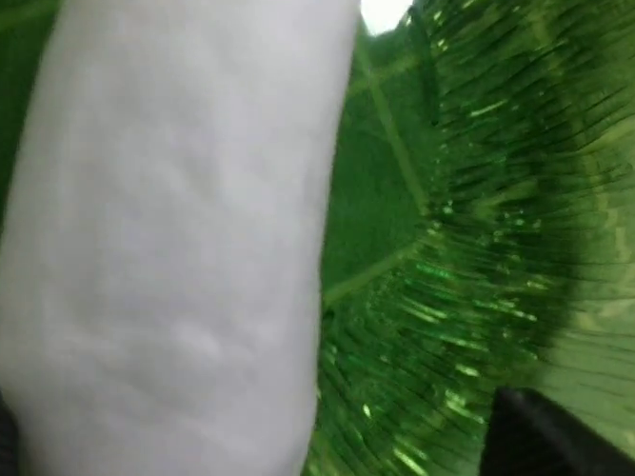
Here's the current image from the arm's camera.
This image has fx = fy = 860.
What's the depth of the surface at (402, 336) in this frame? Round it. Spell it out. twenty centimetres
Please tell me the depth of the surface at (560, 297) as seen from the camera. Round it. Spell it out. twenty-one centimetres
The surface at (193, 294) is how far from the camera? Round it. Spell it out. twelve centimetres
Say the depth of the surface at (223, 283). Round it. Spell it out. twelve centimetres
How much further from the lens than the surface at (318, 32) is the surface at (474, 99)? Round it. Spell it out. nine centimetres
